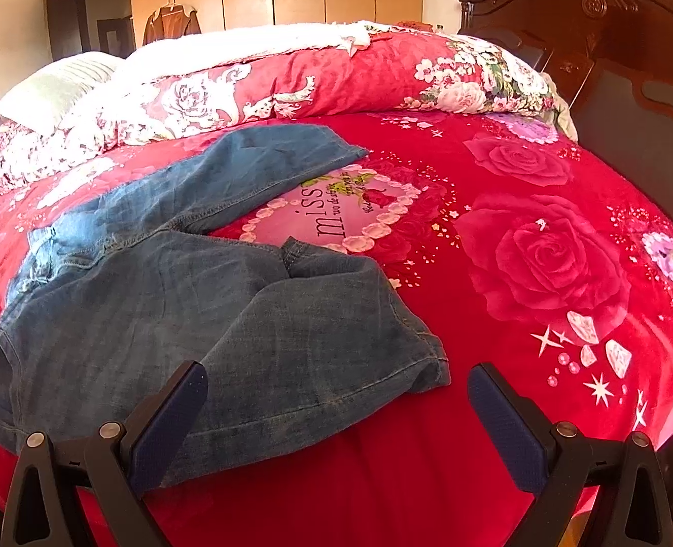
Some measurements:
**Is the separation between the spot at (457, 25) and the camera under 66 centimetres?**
no

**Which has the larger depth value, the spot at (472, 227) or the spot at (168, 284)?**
the spot at (472, 227)

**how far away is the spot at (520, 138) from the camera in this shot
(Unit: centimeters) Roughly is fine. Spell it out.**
fifty-seven centimetres

